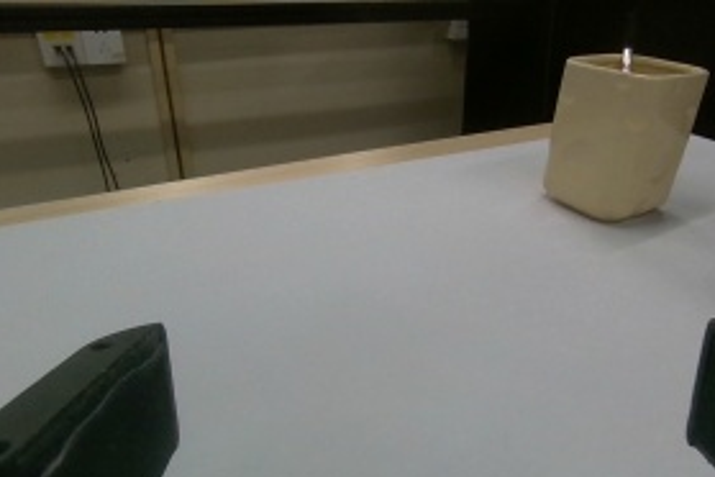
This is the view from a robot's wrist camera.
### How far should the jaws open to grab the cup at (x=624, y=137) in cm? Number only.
9.7

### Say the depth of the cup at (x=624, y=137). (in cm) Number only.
39.0

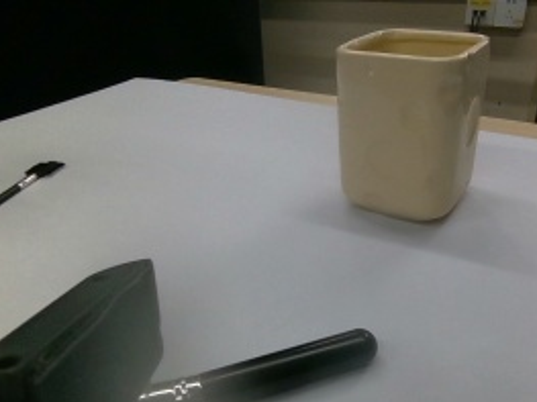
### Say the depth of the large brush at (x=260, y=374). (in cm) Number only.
18.8

